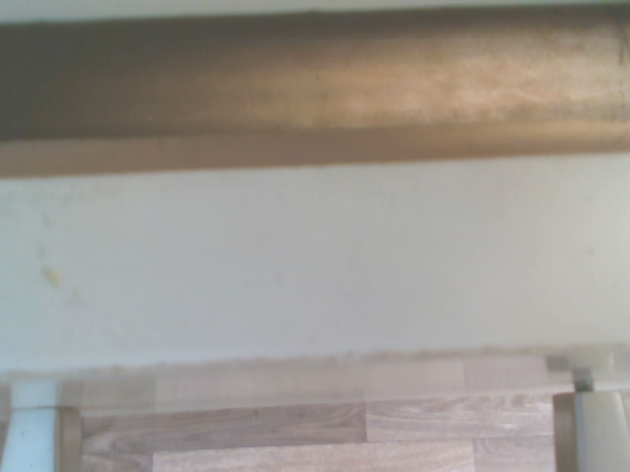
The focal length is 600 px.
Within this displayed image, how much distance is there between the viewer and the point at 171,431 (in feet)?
2.758

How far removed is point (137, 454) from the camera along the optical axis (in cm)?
83.0

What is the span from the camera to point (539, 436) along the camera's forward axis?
0.844 m

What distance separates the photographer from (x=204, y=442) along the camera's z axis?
2.746ft

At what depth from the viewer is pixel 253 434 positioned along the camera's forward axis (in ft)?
2.758

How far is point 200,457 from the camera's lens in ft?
2.725
